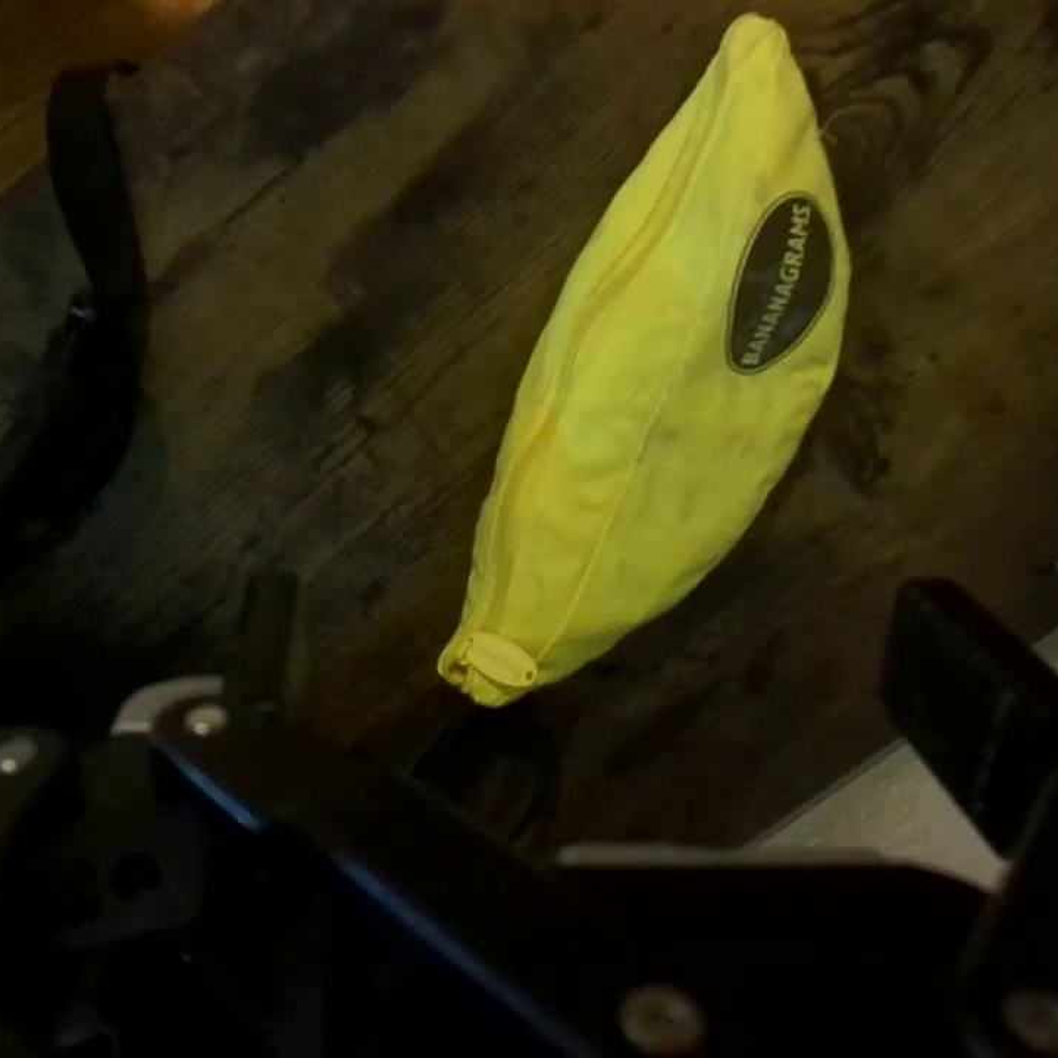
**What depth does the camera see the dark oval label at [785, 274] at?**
0.305 m

